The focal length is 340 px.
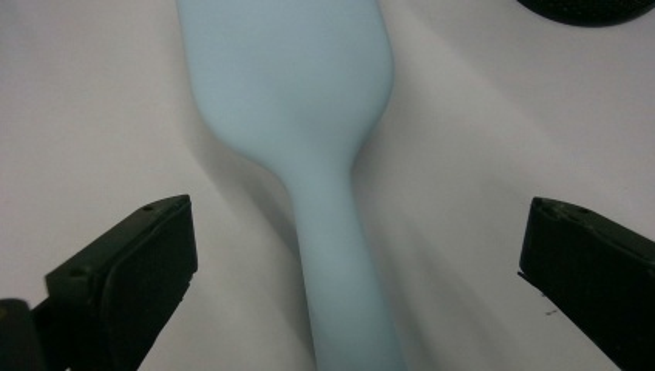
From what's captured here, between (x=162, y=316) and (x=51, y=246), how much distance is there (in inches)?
3.96

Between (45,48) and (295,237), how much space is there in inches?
6.07

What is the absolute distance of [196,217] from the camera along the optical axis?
136 millimetres

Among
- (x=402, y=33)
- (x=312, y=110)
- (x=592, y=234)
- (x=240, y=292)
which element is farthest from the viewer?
(x=402, y=33)

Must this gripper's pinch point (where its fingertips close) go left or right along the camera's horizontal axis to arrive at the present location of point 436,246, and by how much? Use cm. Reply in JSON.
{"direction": "right", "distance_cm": 3.3}

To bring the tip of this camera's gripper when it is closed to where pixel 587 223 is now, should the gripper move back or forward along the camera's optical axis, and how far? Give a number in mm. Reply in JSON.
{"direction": "back", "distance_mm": 41}

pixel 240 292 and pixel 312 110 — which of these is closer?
pixel 312 110

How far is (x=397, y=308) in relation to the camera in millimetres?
123

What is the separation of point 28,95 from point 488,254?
8.38 inches

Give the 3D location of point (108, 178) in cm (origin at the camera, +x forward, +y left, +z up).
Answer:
(14.2, 9.3, 0.3)

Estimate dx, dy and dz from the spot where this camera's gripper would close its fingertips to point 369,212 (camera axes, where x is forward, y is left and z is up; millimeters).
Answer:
(20, -8, -4)

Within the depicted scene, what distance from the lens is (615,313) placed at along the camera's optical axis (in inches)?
2.58

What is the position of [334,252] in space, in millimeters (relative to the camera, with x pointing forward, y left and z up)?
(101, -2, -20)

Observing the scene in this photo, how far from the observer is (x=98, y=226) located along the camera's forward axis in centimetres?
13.6

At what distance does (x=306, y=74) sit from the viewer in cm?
10.7

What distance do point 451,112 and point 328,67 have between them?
64mm

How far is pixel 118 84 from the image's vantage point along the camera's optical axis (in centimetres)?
15.4

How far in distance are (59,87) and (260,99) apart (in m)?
0.12

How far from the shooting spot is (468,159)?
13.7 centimetres

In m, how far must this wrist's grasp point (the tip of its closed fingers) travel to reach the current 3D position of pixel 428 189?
0.04

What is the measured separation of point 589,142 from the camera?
0.448 ft

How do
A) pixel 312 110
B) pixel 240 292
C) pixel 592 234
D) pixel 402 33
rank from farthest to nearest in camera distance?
pixel 402 33 > pixel 240 292 > pixel 312 110 > pixel 592 234

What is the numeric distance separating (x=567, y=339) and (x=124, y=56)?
0.717 feet

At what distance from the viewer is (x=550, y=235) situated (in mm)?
78

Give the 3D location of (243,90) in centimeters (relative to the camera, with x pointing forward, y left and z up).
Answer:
(10.7, 2.7, 3.0)

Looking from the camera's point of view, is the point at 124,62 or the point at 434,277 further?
the point at 124,62

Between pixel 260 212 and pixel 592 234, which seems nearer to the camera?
pixel 592 234
